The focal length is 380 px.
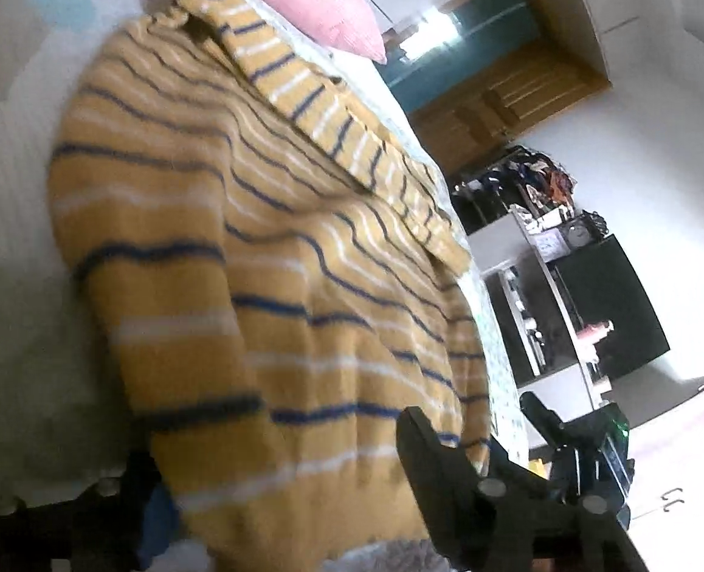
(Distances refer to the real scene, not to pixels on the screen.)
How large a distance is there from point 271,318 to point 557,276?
85.95 inches

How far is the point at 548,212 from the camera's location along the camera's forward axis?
204.8cm

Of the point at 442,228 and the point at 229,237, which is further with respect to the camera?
the point at 442,228

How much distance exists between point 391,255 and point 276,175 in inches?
4.71

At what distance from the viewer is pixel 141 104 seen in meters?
0.125

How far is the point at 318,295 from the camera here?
16.4 centimetres

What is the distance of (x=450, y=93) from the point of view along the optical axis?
10.116ft

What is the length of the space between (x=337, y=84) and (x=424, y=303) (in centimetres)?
32.3

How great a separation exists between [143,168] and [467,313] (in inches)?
12.64

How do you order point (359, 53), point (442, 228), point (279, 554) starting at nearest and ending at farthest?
point (279, 554) → point (442, 228) → point (359, 53)

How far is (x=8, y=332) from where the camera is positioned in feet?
0.208

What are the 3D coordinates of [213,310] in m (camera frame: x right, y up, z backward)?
(-0.036, -0.006, -0.093)

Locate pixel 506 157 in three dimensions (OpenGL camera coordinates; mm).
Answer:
(1094, 900, -2367)

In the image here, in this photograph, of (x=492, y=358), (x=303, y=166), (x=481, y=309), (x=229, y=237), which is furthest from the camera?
(x=481, y=309)

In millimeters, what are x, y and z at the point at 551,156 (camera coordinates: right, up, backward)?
(1467, 947, -2332)

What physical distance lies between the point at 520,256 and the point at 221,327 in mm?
1956

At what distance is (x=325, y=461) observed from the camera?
0.409 feet

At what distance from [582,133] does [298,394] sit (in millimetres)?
2979

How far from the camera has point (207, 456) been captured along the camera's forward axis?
7.8cm

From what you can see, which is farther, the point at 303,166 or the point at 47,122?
the point at 303,166

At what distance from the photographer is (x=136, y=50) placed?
14.7cm

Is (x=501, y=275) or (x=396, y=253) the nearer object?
(x=396, y=253)

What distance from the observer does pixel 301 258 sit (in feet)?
0.503
